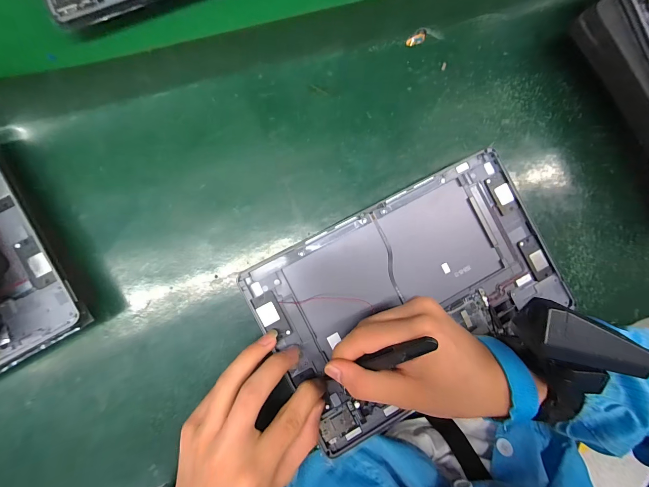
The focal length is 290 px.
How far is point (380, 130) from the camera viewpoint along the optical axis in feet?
0.941

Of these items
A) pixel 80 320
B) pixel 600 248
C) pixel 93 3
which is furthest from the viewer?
pixel 600 248

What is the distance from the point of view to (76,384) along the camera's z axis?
248mm

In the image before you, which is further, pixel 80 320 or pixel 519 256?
pixel 519 256

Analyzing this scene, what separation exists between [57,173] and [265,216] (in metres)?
0.183

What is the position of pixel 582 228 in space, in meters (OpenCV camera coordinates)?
(0.265, -0.015, 0.303)

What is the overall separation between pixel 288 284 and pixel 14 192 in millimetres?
222

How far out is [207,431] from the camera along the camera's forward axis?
199 mm

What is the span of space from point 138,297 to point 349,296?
0.185 metres

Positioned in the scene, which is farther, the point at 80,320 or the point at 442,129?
the point at 442,129

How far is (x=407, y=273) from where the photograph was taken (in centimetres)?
25.9

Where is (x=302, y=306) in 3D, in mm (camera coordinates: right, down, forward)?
(-18, 53, 249)

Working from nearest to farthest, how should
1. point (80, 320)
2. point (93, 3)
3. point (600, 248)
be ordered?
point (80, 320)
point (93, 3)
point (600, 248)

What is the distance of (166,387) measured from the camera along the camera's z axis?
0.257 metres

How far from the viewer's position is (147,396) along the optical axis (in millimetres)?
255

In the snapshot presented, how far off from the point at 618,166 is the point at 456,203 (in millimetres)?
187

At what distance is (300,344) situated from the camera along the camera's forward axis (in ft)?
0.804

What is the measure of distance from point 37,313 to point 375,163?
0.304 metres

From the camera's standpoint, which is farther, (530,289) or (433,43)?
(433,43)

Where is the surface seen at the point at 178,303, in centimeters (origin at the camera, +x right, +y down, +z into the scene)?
(-13.0, 5.4, 26.4)

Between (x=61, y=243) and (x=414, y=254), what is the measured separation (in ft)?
1.011

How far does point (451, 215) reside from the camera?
267 mm

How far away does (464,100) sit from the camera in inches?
11.71
